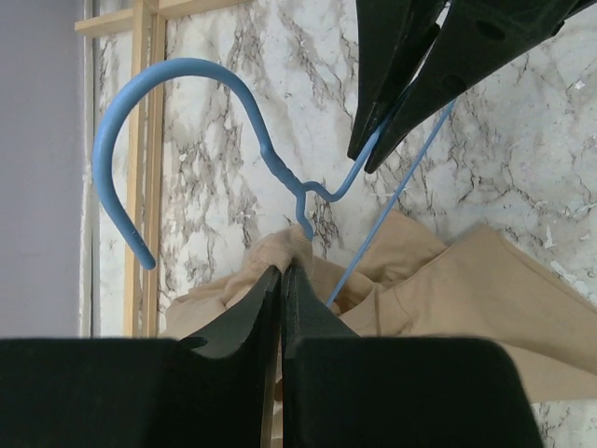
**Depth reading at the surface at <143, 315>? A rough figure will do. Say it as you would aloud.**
forty-five centimetres

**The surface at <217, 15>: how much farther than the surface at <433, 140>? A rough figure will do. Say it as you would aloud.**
nine centimetres

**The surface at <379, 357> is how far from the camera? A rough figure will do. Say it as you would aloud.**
three centimetres

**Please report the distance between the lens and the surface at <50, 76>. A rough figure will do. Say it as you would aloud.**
forty-eight centimetres

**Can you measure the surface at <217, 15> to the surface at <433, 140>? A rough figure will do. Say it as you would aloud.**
thirty centimetres

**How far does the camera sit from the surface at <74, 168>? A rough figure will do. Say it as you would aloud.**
fifty-one centimetres

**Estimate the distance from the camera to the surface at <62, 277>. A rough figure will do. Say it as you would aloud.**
fifty centimetres

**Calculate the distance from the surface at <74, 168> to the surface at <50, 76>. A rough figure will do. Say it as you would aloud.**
twelve centimetres

